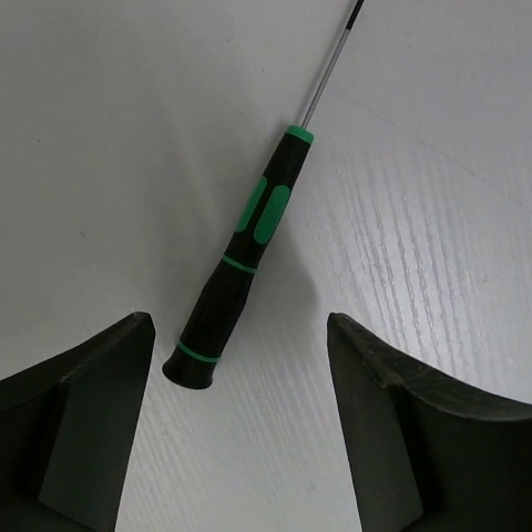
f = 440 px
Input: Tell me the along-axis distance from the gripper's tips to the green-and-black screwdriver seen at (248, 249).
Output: 0.8 in.
